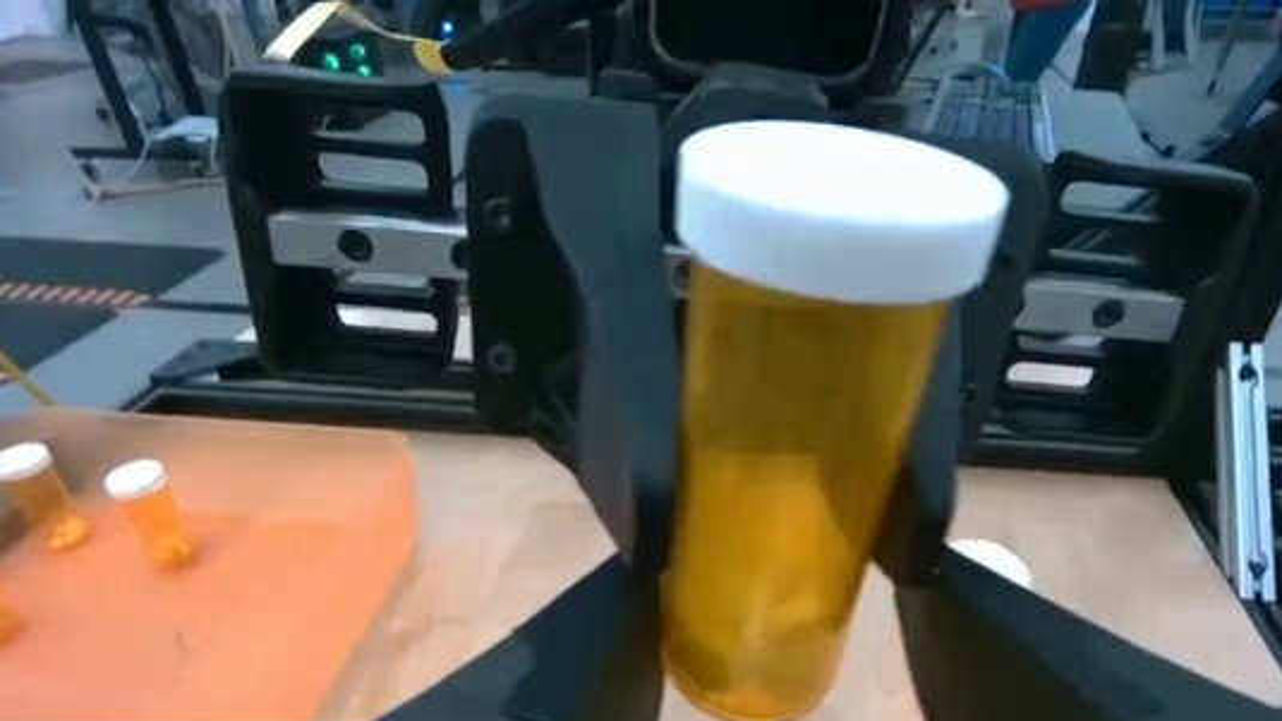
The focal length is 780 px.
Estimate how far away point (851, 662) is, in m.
0.397
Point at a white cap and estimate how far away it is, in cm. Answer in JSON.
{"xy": [839, 214], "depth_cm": 5.3}
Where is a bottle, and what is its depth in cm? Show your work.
Pixel: (20, 465)
Opposite edges: (10, 446), (63, 548)
Size in the image = sqrt((63 - 10)**2 + (548 - 446)**2) = 115 px
Actual size ~ 6.6 cm
Distance from the camera = focal length * actual size / size in the image = 780 * 6.6 / 115 = 44.8 cm
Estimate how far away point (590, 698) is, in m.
0.066
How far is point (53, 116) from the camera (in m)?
4.151
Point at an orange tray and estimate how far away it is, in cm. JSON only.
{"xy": [212, 645], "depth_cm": 39.9}
